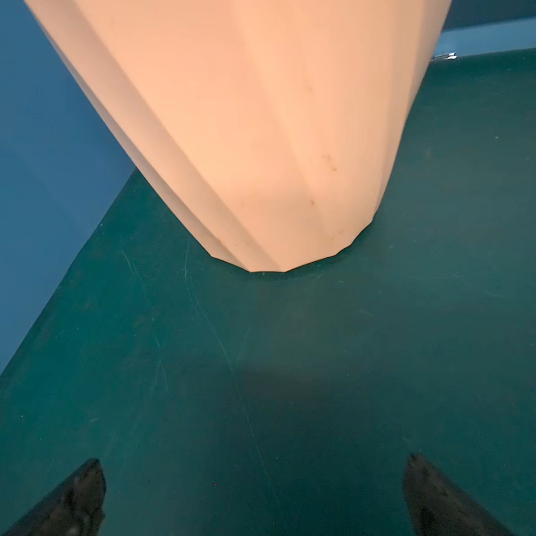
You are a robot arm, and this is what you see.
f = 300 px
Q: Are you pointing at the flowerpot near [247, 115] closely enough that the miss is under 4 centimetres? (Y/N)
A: N.
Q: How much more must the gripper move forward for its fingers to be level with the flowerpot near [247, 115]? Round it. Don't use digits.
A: Five centimetres.
